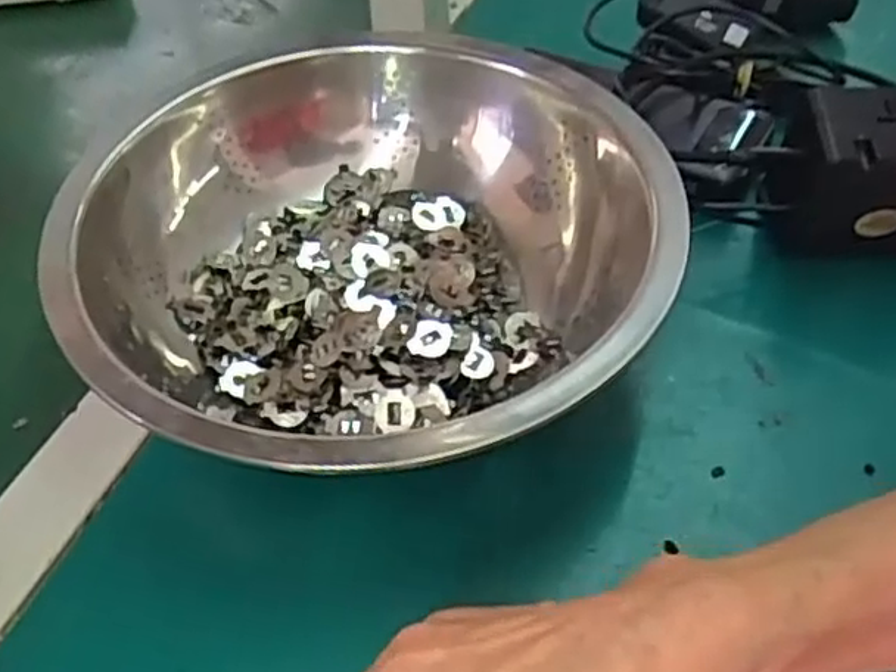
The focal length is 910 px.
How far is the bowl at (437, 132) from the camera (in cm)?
40.3
